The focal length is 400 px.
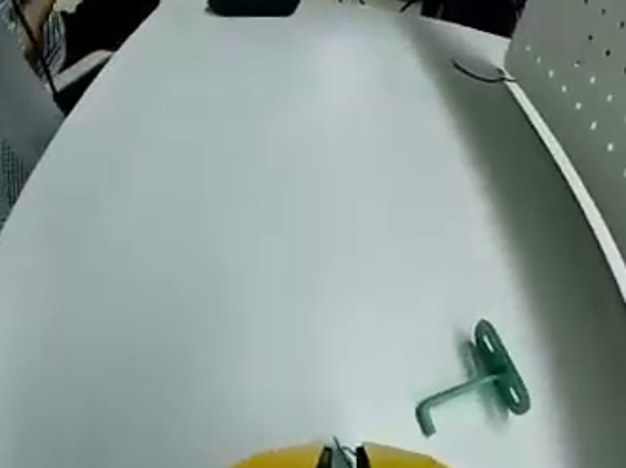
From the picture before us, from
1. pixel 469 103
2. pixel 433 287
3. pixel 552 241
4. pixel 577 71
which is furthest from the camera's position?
pixel 469 103

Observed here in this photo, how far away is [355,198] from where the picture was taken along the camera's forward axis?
0.219m

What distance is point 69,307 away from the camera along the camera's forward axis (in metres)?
0.155

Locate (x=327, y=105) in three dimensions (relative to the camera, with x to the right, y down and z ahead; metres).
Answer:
(0.010, -0.093, 0.277)

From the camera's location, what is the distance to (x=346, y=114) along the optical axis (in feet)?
0.895

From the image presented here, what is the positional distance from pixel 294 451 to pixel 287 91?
0.251 metres

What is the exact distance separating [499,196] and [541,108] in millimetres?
134

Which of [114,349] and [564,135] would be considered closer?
[114,349]

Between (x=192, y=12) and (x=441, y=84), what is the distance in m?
0.281

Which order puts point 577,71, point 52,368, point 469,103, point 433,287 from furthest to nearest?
point 469,103 > point 577,71 > point 433,287 > point 52,368

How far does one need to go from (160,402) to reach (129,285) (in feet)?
0.187

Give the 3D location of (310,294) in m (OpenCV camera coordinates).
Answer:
(-0.001, 0.027, 0.176)

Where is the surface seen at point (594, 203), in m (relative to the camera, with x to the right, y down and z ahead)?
(0.199, -0.025, 0.234)

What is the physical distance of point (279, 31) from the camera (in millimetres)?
363

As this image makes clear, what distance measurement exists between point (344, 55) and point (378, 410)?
302 millimetres

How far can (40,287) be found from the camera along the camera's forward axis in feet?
0.521

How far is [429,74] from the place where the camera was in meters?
0.339

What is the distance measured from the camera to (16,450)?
110 millimetres

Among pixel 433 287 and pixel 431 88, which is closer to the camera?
pixel 433 287

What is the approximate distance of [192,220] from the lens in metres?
0.195

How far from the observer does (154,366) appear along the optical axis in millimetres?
145

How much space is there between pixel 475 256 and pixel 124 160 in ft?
0.683

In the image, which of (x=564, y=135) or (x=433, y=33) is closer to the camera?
(x=564, y=135)
